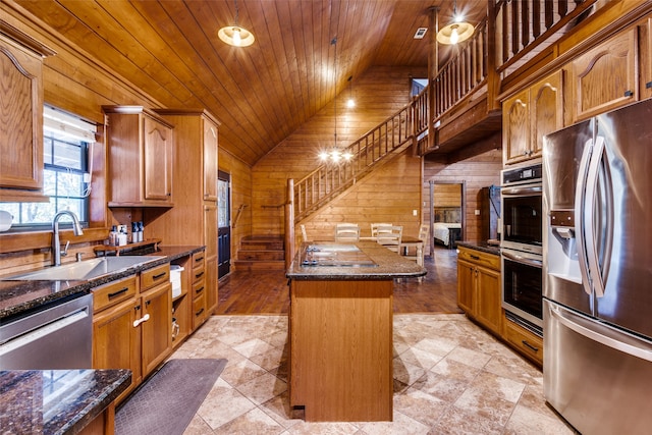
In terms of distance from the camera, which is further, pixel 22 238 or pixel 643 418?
pixel 22 238

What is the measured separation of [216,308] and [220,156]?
291 cm

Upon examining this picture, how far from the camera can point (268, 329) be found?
3.17 m

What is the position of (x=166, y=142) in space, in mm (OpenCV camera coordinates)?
(-1606, -759, 2971)

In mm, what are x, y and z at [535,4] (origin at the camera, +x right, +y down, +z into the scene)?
(1978, -2012, 2787)

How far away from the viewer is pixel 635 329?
1.40 metres

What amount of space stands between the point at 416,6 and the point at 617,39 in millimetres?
4701

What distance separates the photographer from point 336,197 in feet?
21.7

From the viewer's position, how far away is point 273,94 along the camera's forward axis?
4832mm

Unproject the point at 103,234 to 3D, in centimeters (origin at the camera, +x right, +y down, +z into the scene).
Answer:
(-193, 15, 255)

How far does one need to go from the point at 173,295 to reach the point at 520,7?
4.54 metres

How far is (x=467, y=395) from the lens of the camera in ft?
6.79

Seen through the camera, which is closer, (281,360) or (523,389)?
(523,389)

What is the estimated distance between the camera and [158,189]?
9.29ft

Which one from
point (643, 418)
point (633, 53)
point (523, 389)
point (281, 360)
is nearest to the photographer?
point (643, 418)

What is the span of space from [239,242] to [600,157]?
6169 mm

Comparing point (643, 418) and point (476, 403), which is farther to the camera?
point (476, 403)

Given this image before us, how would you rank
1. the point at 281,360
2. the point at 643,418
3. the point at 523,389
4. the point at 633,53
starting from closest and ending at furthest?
the point at 643,418, the point at 633,53, the point at 523,389, the point at 281,360

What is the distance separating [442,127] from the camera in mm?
5102

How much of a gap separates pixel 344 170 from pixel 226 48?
4.36 meters

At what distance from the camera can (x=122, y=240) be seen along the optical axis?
2.60 m

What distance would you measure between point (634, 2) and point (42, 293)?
3.81 metres

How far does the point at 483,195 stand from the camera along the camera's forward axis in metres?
7.57
